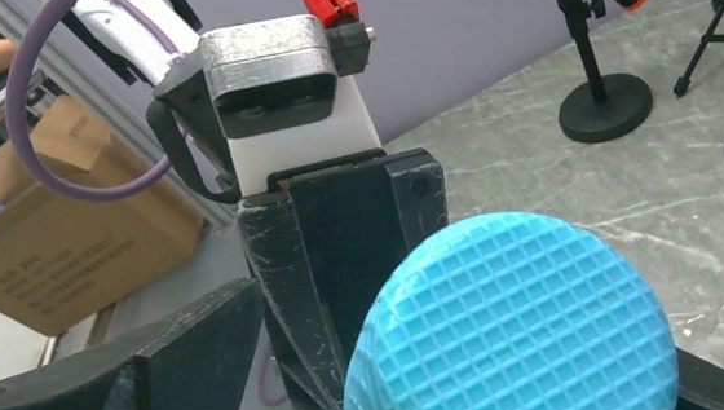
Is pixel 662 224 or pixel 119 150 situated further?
pixel 119 150

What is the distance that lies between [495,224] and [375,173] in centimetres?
14.3

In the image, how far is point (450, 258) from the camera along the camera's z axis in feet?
0.246

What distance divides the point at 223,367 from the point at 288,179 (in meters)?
0.102

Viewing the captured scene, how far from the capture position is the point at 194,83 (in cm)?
25.5

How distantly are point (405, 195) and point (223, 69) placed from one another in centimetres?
7.8

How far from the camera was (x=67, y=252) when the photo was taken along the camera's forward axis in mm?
963

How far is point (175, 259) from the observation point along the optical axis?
0.989 metres

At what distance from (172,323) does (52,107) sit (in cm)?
95.3

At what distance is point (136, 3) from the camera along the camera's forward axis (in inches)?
17.52

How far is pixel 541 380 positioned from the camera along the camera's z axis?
0.064 metres

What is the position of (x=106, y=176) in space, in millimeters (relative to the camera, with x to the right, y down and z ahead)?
(-377, -42, 878)

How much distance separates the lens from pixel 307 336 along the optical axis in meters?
0.203

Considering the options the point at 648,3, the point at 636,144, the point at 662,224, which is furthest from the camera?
the point at 648,3

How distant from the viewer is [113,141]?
0.918 m

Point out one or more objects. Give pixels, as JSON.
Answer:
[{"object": "orange end cap", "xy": [640, 1]}]

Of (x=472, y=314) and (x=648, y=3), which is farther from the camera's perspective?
(x=648, y=3)

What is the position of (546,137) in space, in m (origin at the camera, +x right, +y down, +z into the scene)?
(0.242, -0.088, 0.716)
